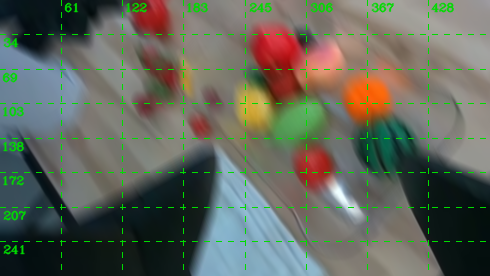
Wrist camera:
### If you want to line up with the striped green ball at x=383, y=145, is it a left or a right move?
right

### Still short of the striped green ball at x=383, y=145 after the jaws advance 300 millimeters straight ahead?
nope

